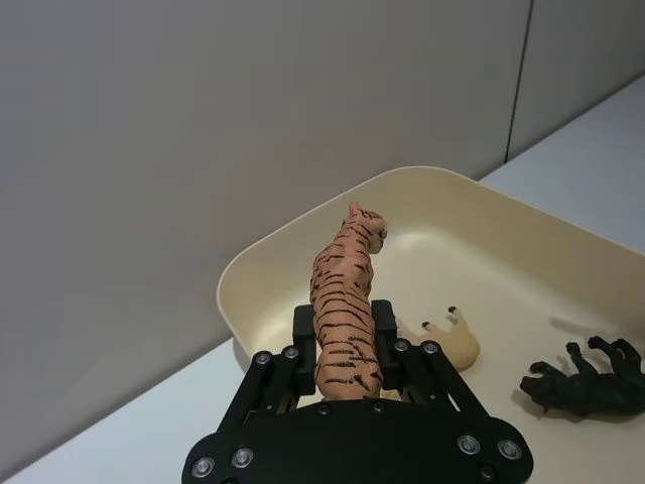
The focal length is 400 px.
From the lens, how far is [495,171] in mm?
503

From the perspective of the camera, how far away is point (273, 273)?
32.8 centimetres

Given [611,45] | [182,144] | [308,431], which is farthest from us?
[611,45]

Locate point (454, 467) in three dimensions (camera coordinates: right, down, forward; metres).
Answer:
(0.033, 0.056, 0.099)

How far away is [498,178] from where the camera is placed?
48.8 cm

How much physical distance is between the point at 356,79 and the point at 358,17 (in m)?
0.042

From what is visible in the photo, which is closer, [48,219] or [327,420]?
[327,420]

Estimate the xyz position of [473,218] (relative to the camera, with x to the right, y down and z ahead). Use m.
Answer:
(0.144, -0.024, 0.377)

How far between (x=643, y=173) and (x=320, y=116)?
45.2cm

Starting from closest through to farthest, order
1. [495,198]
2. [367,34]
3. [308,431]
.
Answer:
1. [308,431]
2. [367,34]
3. [495,198]

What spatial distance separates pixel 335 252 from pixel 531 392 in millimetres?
192

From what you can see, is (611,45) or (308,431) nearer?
(308,431)

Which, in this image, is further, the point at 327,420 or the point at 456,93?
the point at 456,93

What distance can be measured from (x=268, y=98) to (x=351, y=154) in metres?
0.100

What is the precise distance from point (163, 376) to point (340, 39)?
0.302 metres

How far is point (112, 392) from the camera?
309 mm

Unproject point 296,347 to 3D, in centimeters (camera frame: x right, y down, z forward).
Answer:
(-1.0, 4.0, 15.5)

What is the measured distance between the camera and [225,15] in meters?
0.222

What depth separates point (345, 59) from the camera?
0.945 ft

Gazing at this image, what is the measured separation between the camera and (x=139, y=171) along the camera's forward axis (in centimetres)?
23.7

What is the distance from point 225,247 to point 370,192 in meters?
0.139

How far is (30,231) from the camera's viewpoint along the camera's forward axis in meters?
0.216

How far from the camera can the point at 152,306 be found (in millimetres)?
293
